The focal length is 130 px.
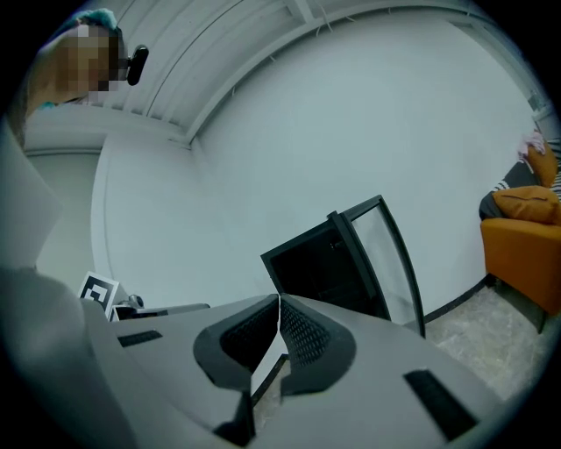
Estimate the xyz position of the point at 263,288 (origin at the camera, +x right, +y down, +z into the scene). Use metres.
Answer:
(-0.145, 0.526, 1.034)

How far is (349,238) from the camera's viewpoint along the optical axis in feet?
1.258

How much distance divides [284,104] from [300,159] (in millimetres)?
524

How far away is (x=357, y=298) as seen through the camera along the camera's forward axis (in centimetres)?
67.5

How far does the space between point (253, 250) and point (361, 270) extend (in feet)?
2.727

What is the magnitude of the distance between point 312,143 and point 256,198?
1.837ft

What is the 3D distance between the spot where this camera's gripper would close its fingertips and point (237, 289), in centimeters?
110.0

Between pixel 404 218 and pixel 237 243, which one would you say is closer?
pixel 404 218

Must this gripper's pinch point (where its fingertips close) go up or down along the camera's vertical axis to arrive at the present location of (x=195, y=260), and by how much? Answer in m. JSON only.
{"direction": "down", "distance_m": 0.204}

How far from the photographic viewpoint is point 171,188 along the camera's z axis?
94.3cm

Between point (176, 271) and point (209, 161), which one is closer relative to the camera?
point (176, 271)

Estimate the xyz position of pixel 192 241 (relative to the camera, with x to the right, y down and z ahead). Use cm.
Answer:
(-69.5, 12.5, 92.5)

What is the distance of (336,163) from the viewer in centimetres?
73.0

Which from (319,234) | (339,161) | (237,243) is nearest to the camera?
(319,234)

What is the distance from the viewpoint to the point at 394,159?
57.2 centimetres

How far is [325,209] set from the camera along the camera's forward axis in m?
0.786

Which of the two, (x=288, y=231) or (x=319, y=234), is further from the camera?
(x=288, y=231)

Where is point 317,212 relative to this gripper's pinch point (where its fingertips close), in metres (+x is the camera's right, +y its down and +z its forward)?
(0.238, -0.135, 0.703)

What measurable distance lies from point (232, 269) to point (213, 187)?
31.89 inches

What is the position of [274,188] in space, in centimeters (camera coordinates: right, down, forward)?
(-4.3, -26.2, 92.1)

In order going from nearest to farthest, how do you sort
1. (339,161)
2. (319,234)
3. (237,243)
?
(319,234), (339,161), (237,243)

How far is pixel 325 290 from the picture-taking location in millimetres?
759

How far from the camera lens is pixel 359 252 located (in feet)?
1.206

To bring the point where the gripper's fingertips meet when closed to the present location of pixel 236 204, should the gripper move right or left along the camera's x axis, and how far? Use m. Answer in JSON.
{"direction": "left", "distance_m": 0.374}

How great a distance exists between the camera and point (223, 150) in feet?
3.741

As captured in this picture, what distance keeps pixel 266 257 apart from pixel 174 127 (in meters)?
1.859

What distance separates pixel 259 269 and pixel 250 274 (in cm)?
10.1
